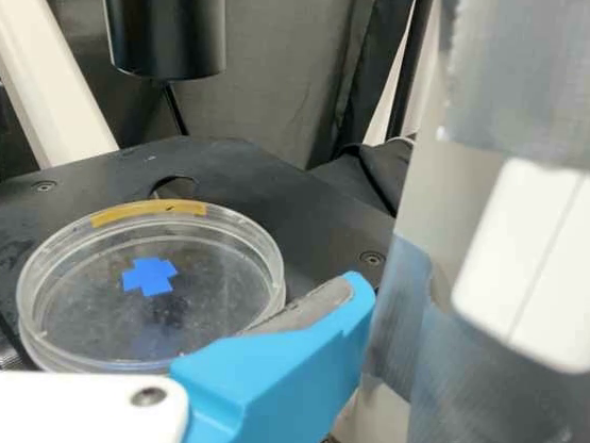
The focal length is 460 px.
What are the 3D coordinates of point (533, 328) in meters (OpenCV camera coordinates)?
(0.032, 0.014, 0.062)

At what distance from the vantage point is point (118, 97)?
0.92 metres

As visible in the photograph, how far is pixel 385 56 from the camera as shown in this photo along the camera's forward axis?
1079mm

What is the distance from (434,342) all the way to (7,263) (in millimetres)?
186

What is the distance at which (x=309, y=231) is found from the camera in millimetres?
245

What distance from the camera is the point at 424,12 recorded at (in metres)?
1.01

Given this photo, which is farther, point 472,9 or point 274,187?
point 274,187

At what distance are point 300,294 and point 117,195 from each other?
124 mm

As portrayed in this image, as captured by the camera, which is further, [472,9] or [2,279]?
[2,279]

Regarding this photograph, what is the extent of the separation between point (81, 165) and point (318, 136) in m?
0.87

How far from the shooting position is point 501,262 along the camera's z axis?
0.07 meters

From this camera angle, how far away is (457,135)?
0.239 feet

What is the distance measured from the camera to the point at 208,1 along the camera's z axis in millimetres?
178

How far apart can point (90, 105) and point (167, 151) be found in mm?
63

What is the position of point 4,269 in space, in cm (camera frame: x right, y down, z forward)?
(-12.4, 2.1, 20.2)

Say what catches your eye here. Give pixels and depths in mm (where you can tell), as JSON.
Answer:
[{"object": "clear round petri dish", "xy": [71, 318]}, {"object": "black microscope stage", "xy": [320, 222], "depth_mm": 253}]

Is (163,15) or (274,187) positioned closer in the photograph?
(163,15)

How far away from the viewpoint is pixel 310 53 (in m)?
1.00
